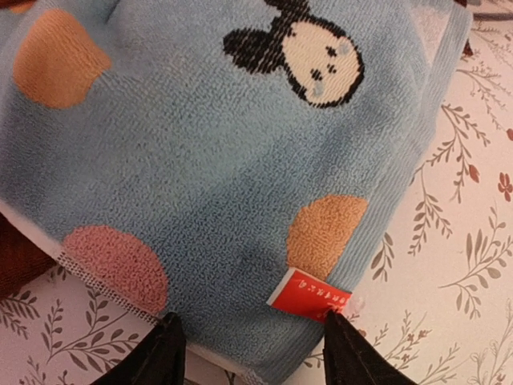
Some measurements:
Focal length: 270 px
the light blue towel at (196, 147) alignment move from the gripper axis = Left 2 cm / up 6 cm.
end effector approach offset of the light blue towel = 3 cm.
